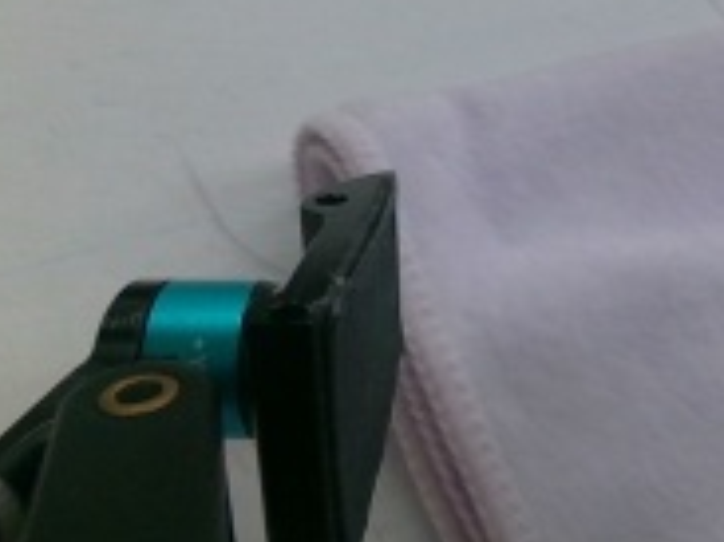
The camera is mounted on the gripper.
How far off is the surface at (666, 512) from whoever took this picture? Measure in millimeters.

Somewhere near 134 mm.

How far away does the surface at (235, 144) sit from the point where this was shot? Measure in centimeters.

Depth: 16.7 cm.

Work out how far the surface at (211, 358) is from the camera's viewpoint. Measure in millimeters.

About 78 mm from the camera.

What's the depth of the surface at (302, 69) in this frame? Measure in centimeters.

18.0 cm, roughly.

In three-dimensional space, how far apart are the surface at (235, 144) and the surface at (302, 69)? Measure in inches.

~1.0 in

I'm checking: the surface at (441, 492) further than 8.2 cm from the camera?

Yes

